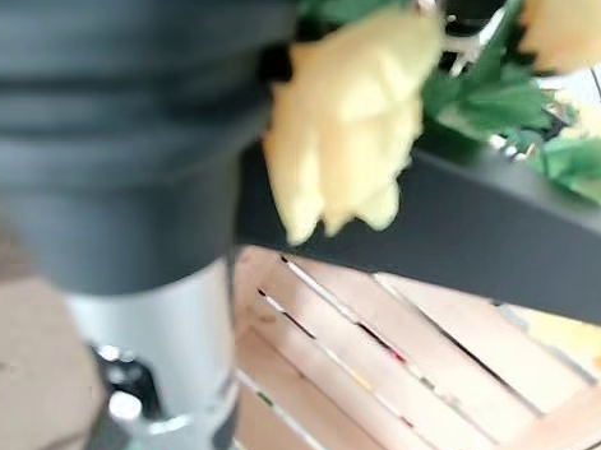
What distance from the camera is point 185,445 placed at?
82 millimetres

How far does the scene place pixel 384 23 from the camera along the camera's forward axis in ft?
0.216

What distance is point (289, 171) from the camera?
2.94 inches

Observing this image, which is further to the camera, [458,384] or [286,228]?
[458,384]

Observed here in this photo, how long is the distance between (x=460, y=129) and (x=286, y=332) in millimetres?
517

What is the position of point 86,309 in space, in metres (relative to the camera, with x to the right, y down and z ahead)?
(-0.031, 0.012, 0.060)

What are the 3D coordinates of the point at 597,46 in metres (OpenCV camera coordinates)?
(0.078, -0.047, 0.102)

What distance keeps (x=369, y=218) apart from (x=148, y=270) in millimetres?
44

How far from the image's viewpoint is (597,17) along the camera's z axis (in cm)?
9.8

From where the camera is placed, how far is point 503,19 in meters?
0.109

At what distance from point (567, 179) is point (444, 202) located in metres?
0.082

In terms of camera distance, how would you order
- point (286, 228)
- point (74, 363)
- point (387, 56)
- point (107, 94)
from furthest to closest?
point (74, 363)
point (286, 228)
point (387, 56)
point (107, 94)

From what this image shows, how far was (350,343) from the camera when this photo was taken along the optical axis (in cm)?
55.0

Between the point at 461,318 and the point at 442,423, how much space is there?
15.6 cm

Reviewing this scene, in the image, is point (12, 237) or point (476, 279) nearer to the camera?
point (12, 237)

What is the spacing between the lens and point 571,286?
0.434ft

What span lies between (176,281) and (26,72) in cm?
3.1

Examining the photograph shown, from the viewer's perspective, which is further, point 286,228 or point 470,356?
point 470,356

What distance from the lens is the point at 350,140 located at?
0.070 metres

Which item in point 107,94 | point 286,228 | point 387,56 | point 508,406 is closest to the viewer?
point 107,94

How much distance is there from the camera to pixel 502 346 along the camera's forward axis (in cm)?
44.5

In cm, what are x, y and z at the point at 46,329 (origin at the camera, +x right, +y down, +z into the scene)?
(-6.2, 2.5, 10.2)
